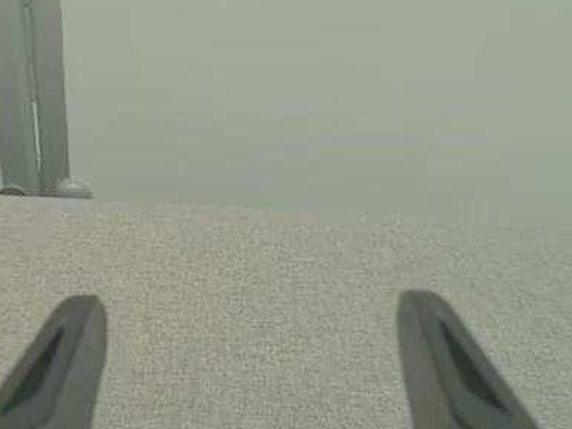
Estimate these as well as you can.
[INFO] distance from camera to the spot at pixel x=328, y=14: 722mm.
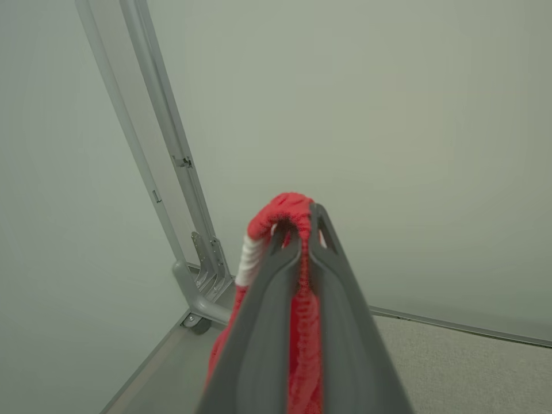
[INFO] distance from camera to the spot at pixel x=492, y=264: 542mm.
